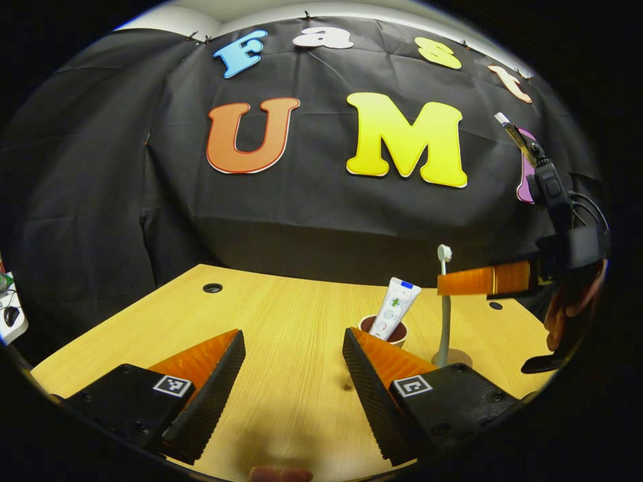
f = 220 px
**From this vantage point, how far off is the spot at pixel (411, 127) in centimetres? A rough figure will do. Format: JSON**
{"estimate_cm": 47}

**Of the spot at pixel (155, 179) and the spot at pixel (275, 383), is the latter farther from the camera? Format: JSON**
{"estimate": false}

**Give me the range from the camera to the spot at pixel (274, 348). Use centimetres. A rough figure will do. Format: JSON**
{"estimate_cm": 30}

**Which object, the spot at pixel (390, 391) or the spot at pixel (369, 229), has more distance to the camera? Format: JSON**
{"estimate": "spot at pixel (369, 229)"}

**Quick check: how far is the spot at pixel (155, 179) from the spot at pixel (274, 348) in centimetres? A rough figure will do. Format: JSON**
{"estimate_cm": 66}

